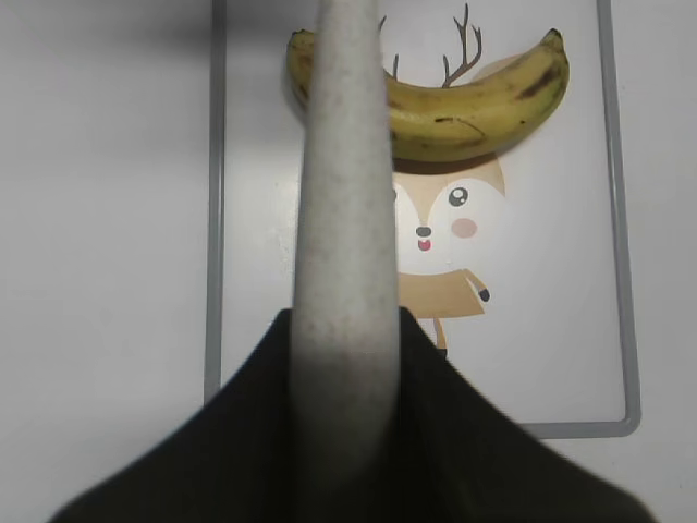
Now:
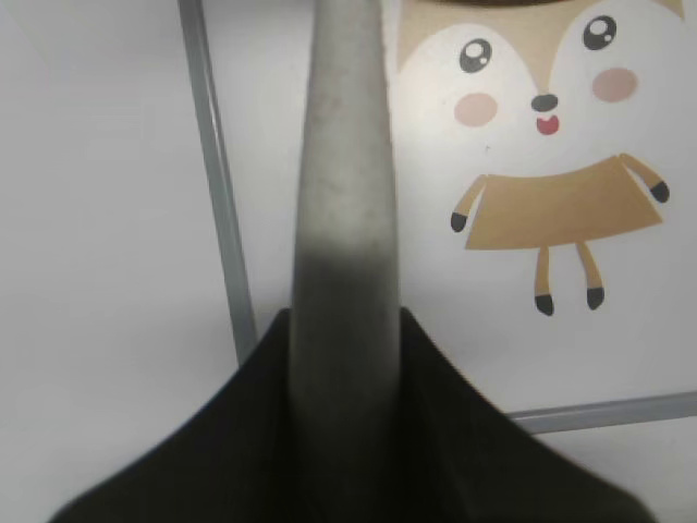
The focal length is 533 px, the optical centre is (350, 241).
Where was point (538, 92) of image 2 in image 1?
[420, 224]
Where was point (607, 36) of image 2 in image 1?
[462, 199]
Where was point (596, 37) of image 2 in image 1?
[456, 199]
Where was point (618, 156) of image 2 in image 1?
[462, 270]
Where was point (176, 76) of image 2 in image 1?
[199, 176]
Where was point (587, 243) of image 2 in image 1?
[440, 320]
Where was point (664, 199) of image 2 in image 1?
[486, 300]
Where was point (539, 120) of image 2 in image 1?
[419, 241]
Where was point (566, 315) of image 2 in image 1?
hidden
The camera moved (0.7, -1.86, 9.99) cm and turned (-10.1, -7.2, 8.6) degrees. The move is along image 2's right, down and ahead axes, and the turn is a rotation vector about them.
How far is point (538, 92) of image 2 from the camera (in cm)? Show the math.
Same point in image 1: (420, 224)
Lens distortion: small
With the camera's turn undone = (420, 224) rotated by (10.1, 7.2, -8.6) degrees = (481, 111)
Parallax in x = 481 - 538 = -57 px
Pixels from centre = 481 - 350 = 131 px
Depth = (focal length * move right - pixels from centre * move ahead) / parallax = (533 * 0.7 - 131 * 9.99) / (-57) = (373.1 - 1308.69) / (-57) = -935.59 / (-57) = 16.4 cm
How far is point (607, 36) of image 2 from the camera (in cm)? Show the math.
Same point in image 1: (462, 199)
Lens distortion: small
With the camera's turn undone = (462, 199) rotated by (10.1, 7.2, -8.6) degrees = (524, 76)
Parallax in x = 524 - 607 = -83 px
Pixels from centre = 524 - 350 = 174 px
Depth = (focal length * move right - pixels from centre * move ahead) / parallax = (533 * 0.7 - 174 * 9.99) / (-83) = (373.1 - 1738.26) / (-83) = -1365.16 / (-83) = 16.4 cm
